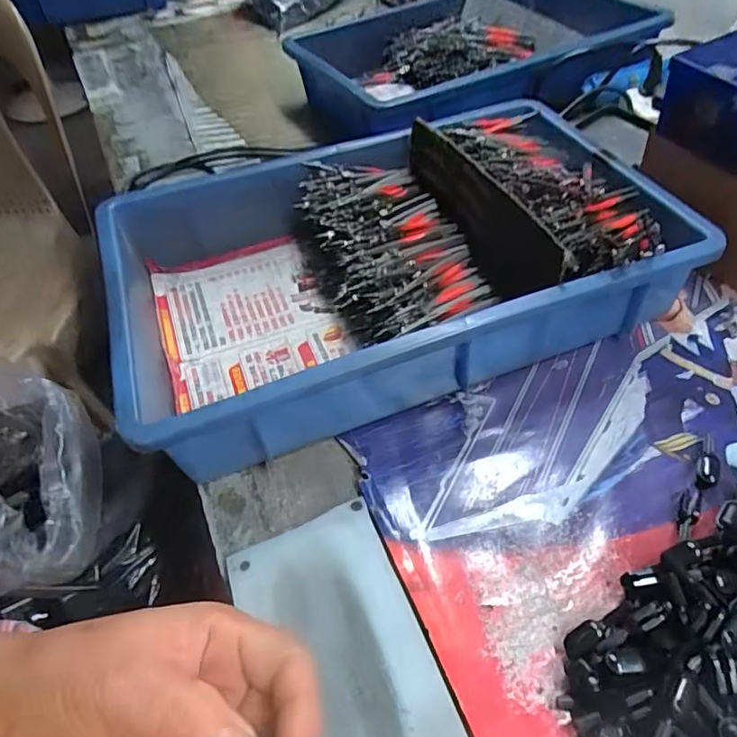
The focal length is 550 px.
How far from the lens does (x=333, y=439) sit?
1.341ft

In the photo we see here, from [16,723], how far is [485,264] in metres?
0.413

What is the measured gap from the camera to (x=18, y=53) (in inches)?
39.59

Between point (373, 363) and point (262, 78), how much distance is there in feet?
2.640

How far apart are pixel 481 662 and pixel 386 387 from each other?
181 mm

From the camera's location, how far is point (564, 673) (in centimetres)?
27.6

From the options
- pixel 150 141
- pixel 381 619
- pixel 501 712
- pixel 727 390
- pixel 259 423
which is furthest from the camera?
pixel 150 141

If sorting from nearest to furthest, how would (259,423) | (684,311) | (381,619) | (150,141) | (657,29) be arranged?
(381,619) → (259,423) → (684,311) → (657,29) → (150,141)

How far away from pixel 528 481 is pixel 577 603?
0.088 meters

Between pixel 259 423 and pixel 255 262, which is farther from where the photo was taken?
pixel 255 262

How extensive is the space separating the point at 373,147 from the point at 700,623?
48.3 cm

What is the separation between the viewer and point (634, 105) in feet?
2.138

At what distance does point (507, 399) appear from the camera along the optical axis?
0.412m

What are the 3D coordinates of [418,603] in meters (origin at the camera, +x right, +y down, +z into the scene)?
(0.029, 0.137, 0.309)

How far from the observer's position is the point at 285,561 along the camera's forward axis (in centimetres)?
33.8

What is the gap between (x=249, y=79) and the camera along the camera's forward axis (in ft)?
3.296

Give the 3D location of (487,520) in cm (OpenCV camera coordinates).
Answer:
(7.8, 10.0, 34.7)

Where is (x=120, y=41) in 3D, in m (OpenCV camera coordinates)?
(-0.456, -0.607, 1.141)

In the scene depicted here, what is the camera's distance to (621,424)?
1.259 ft

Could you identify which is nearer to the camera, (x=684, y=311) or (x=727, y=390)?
(x=727, y=390)

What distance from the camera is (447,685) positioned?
0.912 feet

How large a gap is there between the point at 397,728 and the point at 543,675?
0.082 metres

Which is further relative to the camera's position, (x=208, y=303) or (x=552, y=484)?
(x=208, y=303)
